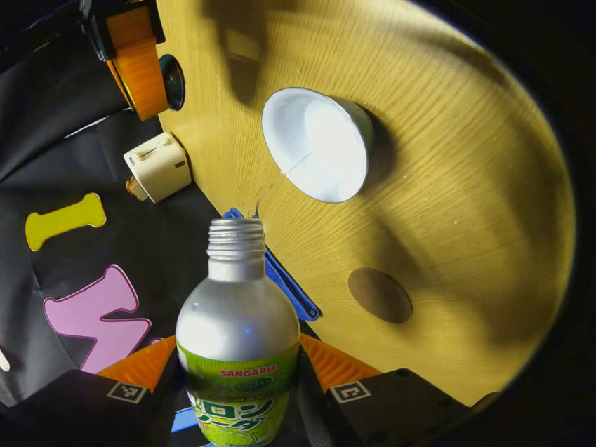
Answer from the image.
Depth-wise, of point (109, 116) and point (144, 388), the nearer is point (144, 388).
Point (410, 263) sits 19 cm from the camera.
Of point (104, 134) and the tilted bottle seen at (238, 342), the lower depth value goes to the tilted bottle seen at (238, 342).
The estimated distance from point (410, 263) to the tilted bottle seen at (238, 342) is 17 cm.
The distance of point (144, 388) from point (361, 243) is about 23 cm.
